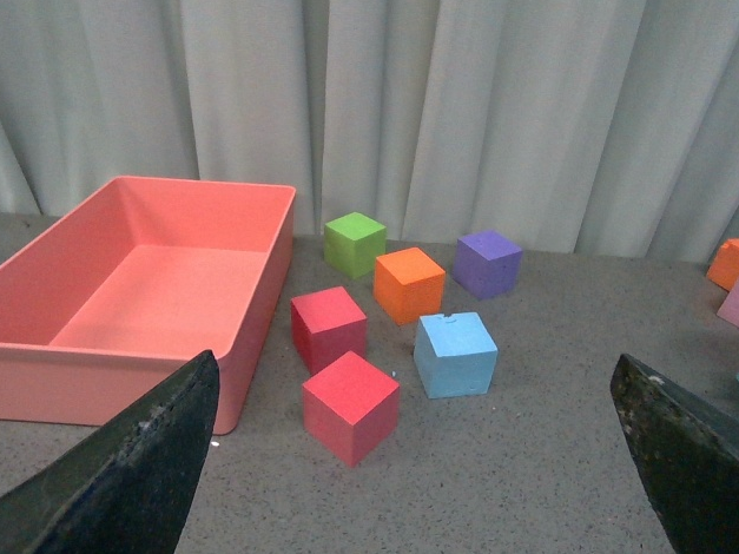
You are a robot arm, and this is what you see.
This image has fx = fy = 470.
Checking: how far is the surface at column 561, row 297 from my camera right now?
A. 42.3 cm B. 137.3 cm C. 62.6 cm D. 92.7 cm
C. 62.6 cm
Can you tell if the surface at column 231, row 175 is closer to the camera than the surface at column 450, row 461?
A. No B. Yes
A. No
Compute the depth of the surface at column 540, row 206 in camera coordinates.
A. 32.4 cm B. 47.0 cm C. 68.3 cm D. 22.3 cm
C. 68.3 cm
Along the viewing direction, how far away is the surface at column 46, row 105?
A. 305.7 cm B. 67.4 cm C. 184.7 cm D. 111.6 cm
B. 67.4 cm
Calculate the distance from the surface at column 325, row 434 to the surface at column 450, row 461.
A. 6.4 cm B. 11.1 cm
B. 11.1 cm
